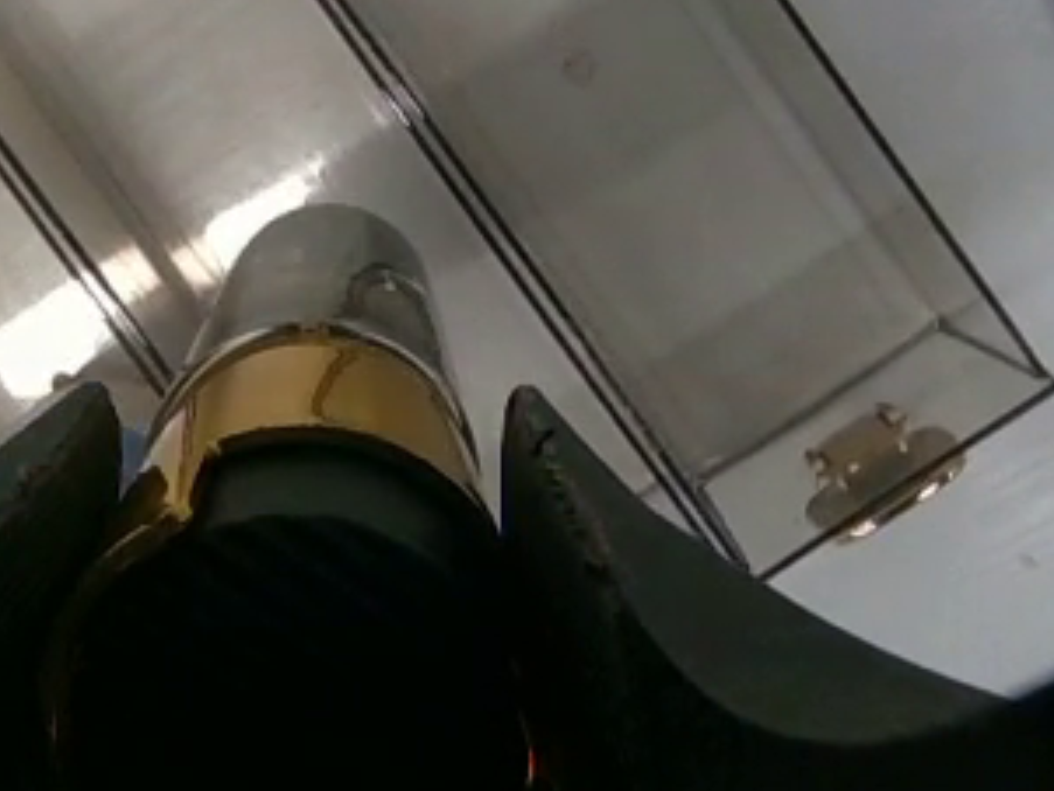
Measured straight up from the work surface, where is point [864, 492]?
Its height is 0.04 metres.
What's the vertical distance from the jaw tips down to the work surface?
I'd estimate 0.21 metres.
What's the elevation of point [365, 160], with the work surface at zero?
It's 0.00 metres up.
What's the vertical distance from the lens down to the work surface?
It's 0.36 metres up.
